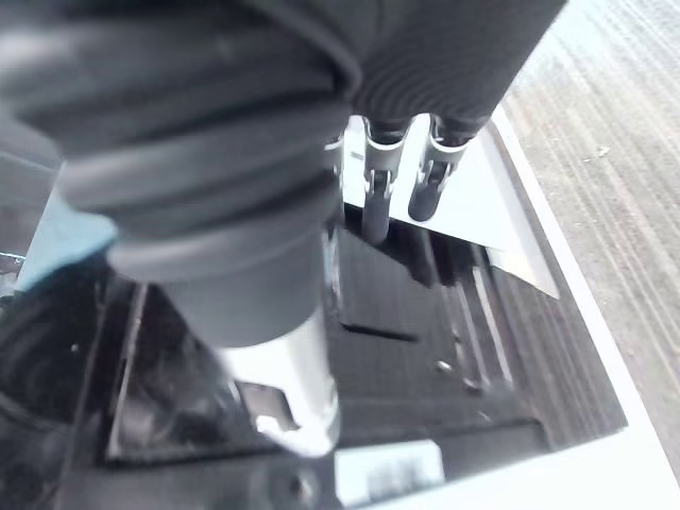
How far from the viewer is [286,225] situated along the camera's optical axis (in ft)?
0.20

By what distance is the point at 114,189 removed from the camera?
0.05 meters

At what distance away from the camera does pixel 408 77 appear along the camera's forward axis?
0.07m

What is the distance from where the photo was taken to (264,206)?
0.06 m

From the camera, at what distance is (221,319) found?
6.2cm

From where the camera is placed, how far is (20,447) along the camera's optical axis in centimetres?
11.8

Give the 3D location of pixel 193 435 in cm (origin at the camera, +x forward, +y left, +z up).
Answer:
(14.2, 6.1, -7.4)

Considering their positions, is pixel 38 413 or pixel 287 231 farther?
pixel 38 413

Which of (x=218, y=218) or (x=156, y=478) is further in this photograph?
(x=156, y=478)

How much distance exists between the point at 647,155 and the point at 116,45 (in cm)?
67.4

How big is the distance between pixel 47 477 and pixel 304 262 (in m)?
0.14

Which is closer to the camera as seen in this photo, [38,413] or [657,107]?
[38,413]

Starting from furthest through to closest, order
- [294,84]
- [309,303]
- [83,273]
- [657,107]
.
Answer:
[657,107] → [83,273] → [309,303] → [294,84]

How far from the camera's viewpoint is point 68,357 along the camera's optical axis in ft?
0.45

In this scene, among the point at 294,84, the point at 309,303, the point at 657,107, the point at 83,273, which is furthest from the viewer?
the point at 657,107

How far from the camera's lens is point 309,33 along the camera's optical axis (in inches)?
1.83

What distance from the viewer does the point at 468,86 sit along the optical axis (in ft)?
0.25

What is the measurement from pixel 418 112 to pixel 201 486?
0.16 metres

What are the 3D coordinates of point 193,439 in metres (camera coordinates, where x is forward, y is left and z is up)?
(0.141, 0.061, -0.075)

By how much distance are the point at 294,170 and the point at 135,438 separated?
0.14 metres

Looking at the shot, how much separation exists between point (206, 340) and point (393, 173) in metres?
0.12

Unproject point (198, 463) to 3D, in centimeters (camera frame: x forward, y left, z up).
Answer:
(13.7, 5.7, -8.3)

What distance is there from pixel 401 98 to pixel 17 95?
69mm
